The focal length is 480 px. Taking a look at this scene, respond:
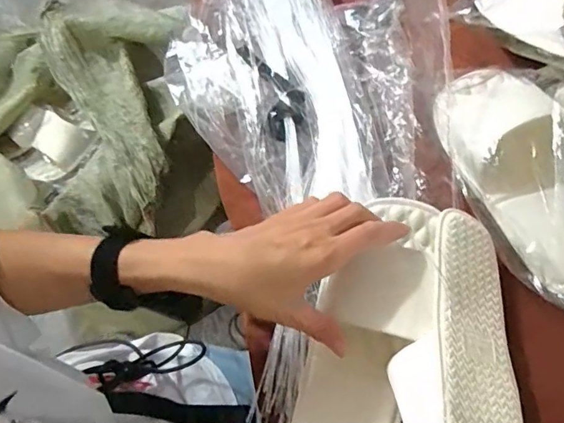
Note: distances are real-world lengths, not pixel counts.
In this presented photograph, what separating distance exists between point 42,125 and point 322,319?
0.806 m

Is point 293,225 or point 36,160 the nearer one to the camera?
point 293,225

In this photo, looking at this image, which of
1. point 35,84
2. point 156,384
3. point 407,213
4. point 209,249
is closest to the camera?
point 209,249

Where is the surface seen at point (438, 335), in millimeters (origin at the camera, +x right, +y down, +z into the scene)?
(110, 88, 325)

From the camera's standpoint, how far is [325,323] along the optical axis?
0.330 meters

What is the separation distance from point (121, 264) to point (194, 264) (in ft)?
0.186

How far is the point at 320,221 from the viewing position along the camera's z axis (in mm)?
347

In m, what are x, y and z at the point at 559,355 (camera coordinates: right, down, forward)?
(0.237, 0.123, 0.389)

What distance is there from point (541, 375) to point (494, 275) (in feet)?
0.320

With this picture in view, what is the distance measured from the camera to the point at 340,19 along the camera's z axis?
53.6 centimetres

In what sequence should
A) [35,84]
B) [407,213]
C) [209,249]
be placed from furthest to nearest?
1. [35,84]
2. [407,213]
3. [209,249]

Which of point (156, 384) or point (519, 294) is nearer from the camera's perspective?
point (519, 294)

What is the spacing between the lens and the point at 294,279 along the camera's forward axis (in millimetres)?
317

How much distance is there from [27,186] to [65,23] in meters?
0.295

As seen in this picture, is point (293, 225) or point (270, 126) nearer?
point (293, 225)

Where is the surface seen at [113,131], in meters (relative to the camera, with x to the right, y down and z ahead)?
(-0.290, -0.136, 0.845)

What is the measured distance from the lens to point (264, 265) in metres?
0.317

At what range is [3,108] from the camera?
0.944 meters

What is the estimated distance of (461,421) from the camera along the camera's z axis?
0.977 feet

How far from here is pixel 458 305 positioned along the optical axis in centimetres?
34.6

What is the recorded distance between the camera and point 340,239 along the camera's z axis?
1.094 feet

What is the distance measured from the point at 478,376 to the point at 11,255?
35.2cm

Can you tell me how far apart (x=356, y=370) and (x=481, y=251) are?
0.470ft
